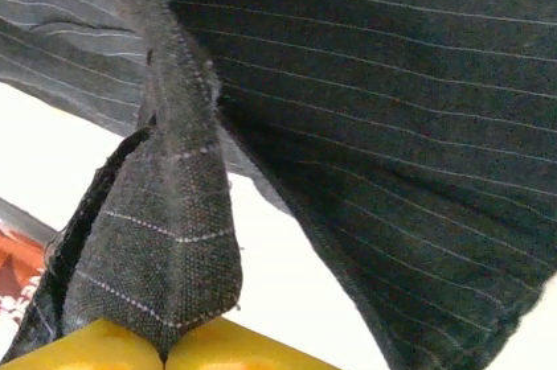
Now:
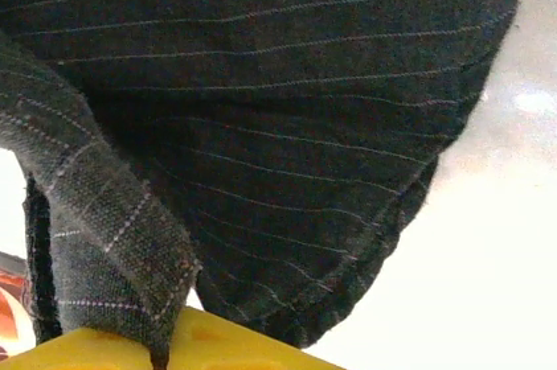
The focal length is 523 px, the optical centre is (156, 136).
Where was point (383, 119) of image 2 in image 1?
[527, 223]
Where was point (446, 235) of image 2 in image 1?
[529, 326]
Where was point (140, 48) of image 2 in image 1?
[337, 106]
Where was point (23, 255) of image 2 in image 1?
hidden
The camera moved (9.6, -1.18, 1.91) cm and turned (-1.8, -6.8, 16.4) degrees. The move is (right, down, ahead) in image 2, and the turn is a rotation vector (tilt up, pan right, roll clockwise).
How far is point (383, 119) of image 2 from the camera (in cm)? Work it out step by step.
Same point in image 1: (527, 223)
Lens distortion: small
Without the rotation = (527, 223) rotated by (1.8, 6.8, -16.4) degrees = (637, 86)
Parallax in x = 637 - 383 = 254 px
Pixels from centre = 637 - 156 = 481 px
Depth = (focal length × move right - pixels from centre × move ahead) / parallax = (523 × 9.6 - 481 × 1.91) / 254 = (5020.8 - 918.71) / 254 = 4102.09 / 254 = 16.1 cm
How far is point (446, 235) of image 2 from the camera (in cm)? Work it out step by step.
Same point in image 1: (529, 326)
Lens distortion: too large to triangulate
Depth ≈ 17.6 cm
